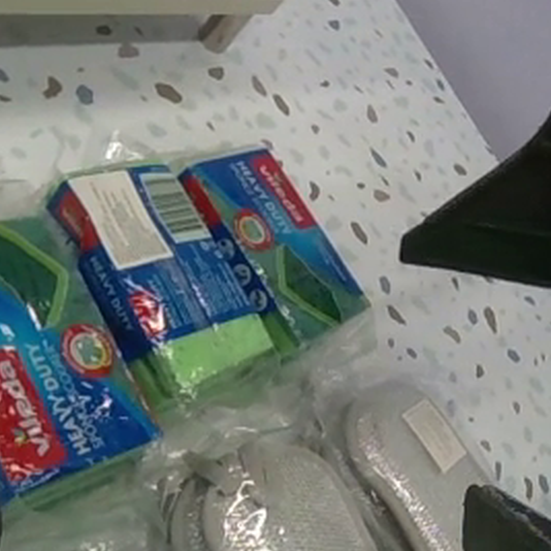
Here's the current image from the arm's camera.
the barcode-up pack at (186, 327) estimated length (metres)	0.119
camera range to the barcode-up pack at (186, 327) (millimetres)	376
